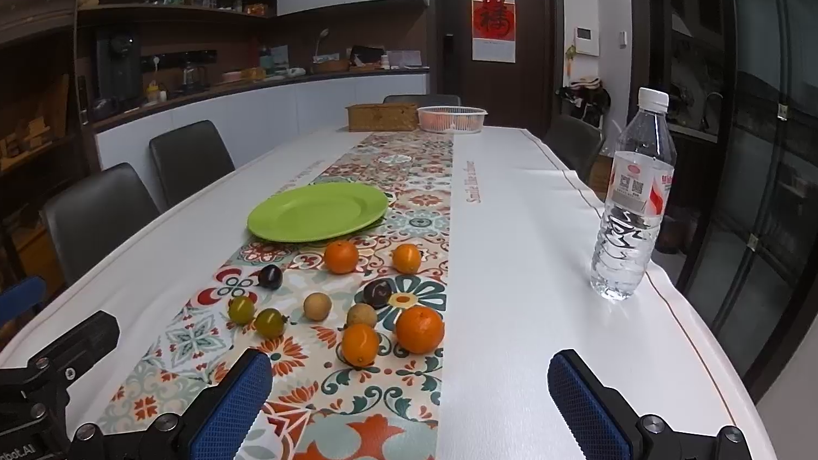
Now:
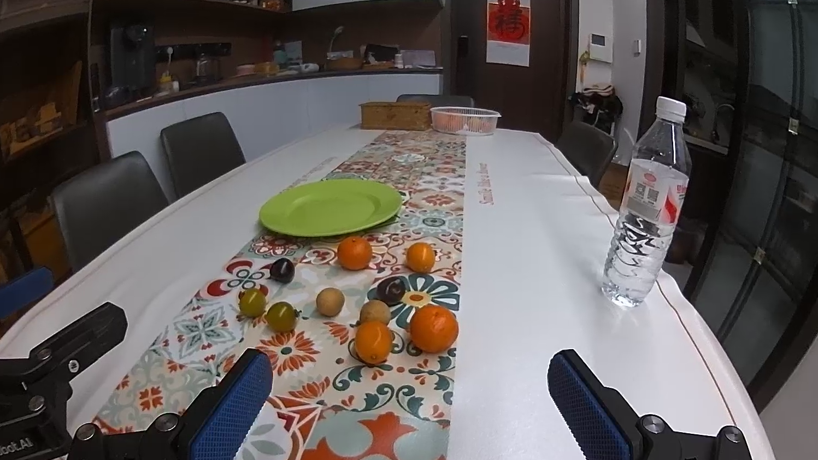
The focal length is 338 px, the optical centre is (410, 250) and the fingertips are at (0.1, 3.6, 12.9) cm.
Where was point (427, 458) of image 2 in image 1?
[415, 459]
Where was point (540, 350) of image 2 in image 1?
[529, 345]
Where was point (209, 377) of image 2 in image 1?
[201, 384]
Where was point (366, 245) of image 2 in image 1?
[353, 248]
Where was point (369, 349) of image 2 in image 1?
[355, 352]
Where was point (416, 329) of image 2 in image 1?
[402, 330]
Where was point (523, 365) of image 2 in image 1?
[514, 360]
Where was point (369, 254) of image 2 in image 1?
[355, 257]
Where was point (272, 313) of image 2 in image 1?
[261, 319]
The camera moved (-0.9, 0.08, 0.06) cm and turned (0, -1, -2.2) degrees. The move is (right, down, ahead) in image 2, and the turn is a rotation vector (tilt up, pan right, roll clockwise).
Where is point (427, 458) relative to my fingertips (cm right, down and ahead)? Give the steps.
Same point in image 1: (415, 459)
Lens distortion: too large to triangulate
Depth ≈ 18.7 cm
Right of the camera ≈ 1.1 cm
Down from the camera ≈ 13.3 cm
Offset = (right, down, depth) − fingertips = (1.1, 13.3, 18.7) − (0.1, 3.6, 12.9) = (1.0, 9.7, 5.8) cm
If I closed now, would that point be between the fingertips? no
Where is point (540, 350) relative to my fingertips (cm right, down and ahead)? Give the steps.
Same point in image 1: (529, 345)
Lens distortion: small
With the camera's turn undone = (529, 345) rotated by (0, 1, 2.2) degrees = (532, 350)
Disparity in x = 532 − 540 = -8 px, too small to triangulate
Depth ≈ 27.0 cm
Right of the camera ≈ 11.3 cm
Down from the camera ≈ 8.7 cm
Offset = (right, down, depth) − fingertips = (11.3, 8.7, 27.0) − (0.1, 3.6, 12.9) = (11.2, 5.1, 14.1) cm
If I closed now, would that point be between the fingertips? no
